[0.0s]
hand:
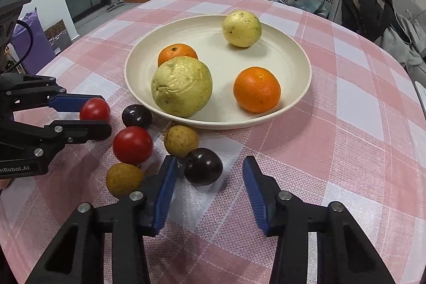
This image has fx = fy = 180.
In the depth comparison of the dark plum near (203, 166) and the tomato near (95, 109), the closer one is the dark plum.
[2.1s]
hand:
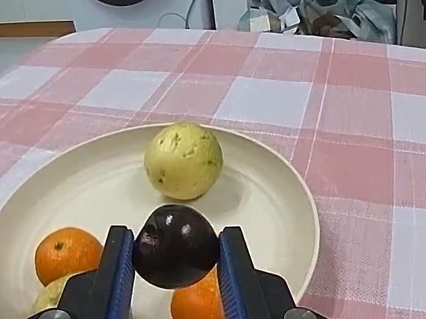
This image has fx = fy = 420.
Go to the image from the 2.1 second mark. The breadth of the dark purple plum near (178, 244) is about 2.5 cm.
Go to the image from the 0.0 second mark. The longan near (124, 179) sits 10.1 cm from the camera.
